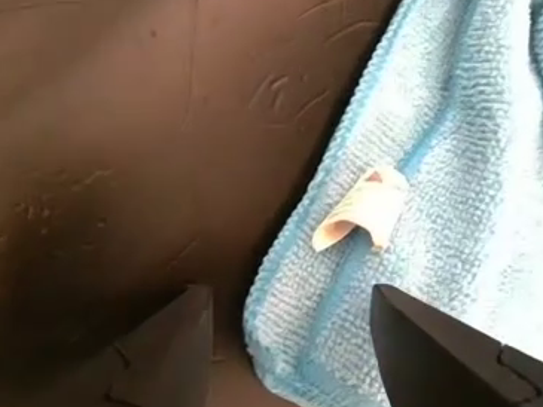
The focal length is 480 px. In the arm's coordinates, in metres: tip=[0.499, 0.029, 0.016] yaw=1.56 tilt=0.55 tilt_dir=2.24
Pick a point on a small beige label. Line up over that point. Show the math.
Small beige label: at (362, 210)
Spot straight below the gripper: (293, 309)
Error right in the image ≈ 0.017 m
Error up in the image ≈ 0.023 m
Image right, in the arm's axes = (cos(yaw), sin(yaw)) = (cos(1.56), sin(1.56)) = (0.011, 1.000)
Image up, in the arm's axes = (-sin(yaw), cos(yaw)) = (-1.000, 0.011)
Move = error right × image right + error up × image up = 0.017 × (0.011, 1.000) + 0.023 × (-1.000, 0.011) = (-0.023, 0.017) m
Goal = tip + move = (0.499, 0.029) + (-0.023, 0.017) = (0.476, 0.046) m
Length of the move = √((-0.023)² + 0.017²) = 0.029 m
Lined up to begin with (within 0.02 m)? 0.029 ≥ 0.02, so no
